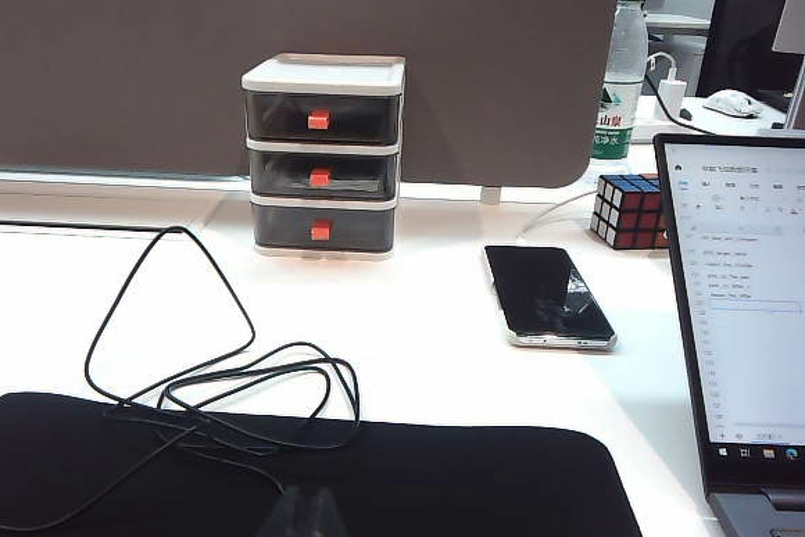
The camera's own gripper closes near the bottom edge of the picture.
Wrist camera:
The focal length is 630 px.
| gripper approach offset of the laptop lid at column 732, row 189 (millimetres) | 289 |
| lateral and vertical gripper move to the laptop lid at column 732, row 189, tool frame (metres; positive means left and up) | (-0.219, -0.074) |
